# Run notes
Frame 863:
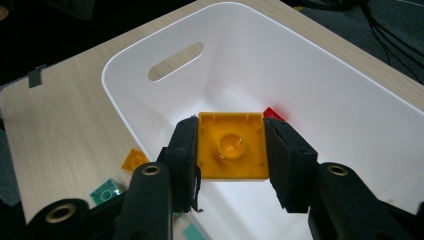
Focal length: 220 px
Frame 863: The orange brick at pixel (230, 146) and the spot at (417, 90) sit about 431 millimetres from each other.
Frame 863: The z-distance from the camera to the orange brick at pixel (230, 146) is 89 millimetres.
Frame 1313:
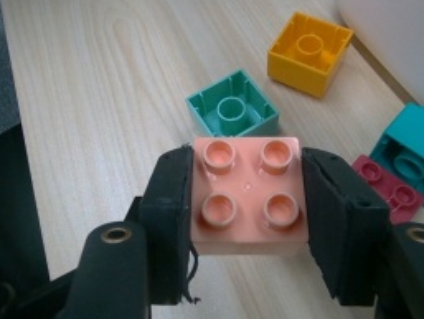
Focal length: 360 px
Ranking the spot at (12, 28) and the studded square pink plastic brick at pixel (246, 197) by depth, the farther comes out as the spot at (12, 28).
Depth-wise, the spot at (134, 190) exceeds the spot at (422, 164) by 35 millimetres.
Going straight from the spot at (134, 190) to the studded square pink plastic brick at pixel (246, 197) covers 89 millimetres.
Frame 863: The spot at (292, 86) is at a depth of 264 millimetres.
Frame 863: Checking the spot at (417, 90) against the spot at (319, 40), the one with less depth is the spot at (417, 90).
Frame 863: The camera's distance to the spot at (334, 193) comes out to 54 millimetres.
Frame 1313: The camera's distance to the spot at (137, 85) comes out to 203 millimetres.
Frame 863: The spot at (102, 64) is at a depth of 422 millimetres.
